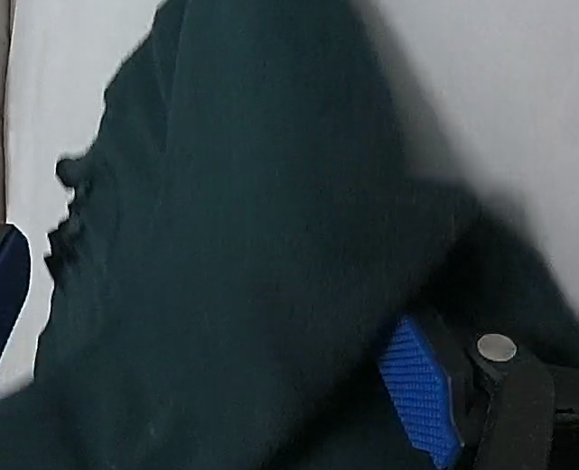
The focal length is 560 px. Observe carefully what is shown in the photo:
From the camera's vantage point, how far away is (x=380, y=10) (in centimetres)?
20.5

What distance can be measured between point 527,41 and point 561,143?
0.108 feet

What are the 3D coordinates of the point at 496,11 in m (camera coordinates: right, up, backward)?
(0.069, 0.067, -0.162)

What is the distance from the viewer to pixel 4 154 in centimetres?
86.7

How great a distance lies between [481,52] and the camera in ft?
0.556

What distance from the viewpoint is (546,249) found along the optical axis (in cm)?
15.6

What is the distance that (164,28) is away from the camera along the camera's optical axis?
0.296 meters

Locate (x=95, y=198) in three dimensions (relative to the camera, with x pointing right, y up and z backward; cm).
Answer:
(-13.7, 2.3, -38.5)

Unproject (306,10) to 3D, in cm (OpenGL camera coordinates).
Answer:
(0.8, 8.5, -20.4)

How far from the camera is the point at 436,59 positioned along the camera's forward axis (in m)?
0.185

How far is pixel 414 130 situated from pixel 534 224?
0.197 feet

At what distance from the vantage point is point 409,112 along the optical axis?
19.8cm

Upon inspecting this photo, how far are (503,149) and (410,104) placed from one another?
1.74 inches

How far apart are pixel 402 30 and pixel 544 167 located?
0.257 feet

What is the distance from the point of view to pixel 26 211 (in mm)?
723

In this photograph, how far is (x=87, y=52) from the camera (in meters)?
0.513
